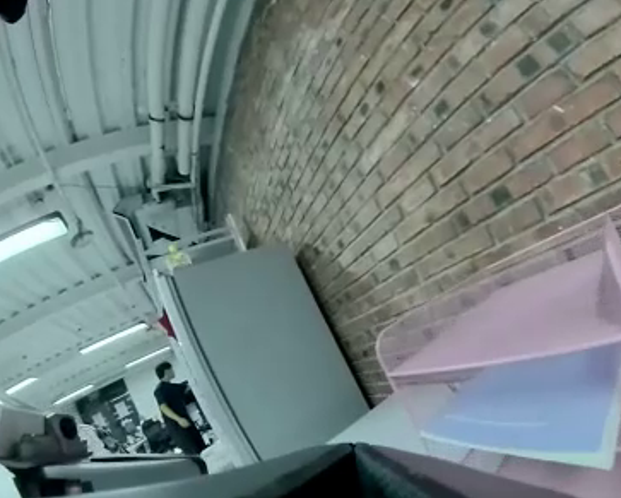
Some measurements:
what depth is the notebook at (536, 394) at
It's 14.8 centimeters away.

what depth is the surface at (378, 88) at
It's 65.7 centimeters away.

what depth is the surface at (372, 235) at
It's 79.7 centimeters away.

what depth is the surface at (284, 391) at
It's 83.6 centimeters away.

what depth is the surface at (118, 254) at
It's 281.1 centimeters away.

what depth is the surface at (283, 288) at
It's 103.9 centimeters away.

